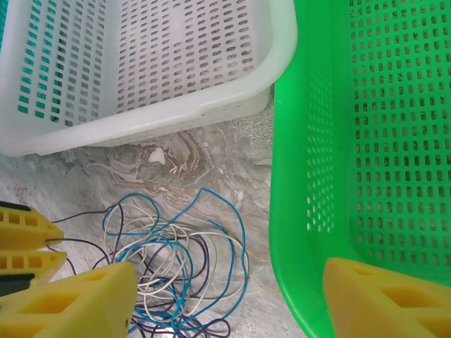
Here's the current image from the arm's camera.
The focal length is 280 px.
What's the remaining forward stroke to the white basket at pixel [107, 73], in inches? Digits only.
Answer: 11.4
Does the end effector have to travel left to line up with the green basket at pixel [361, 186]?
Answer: no
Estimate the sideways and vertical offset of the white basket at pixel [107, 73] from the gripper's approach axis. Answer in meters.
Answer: 0.148 to the left / 0.035 up
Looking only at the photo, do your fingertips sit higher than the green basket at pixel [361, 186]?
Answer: no
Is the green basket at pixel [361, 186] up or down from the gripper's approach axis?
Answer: down
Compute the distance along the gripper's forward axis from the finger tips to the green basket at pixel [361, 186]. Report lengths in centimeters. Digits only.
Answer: 11.8
